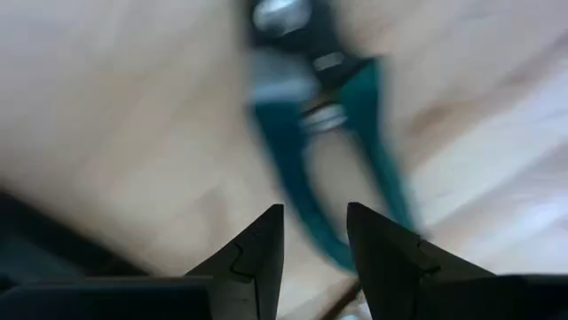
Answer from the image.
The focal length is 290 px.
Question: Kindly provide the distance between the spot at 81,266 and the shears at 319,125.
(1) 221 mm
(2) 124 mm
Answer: 2

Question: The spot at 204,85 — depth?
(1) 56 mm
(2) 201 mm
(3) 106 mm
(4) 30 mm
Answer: 3

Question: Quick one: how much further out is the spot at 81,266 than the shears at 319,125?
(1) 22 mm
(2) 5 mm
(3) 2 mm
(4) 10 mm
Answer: 1

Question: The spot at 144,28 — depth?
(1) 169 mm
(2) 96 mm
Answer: 2

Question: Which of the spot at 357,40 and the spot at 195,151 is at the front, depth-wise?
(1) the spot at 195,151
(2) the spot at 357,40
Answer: 2

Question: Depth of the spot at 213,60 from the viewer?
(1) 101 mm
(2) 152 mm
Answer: 1

